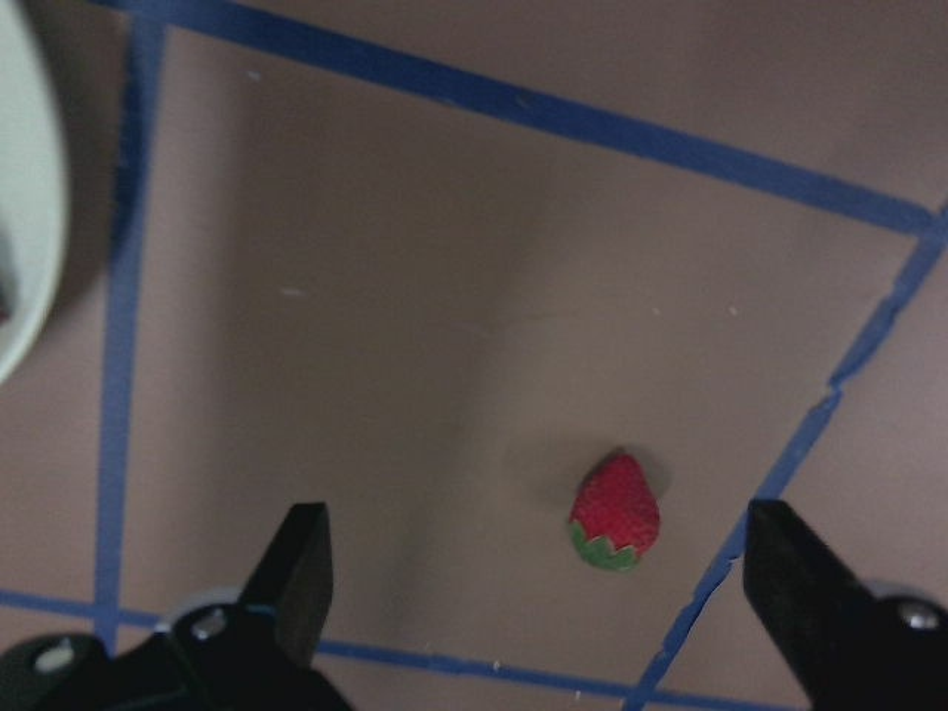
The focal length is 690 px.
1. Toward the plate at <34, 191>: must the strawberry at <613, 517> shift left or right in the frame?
left
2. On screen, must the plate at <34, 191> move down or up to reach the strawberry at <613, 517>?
down
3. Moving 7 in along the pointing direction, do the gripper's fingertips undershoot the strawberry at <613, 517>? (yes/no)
no
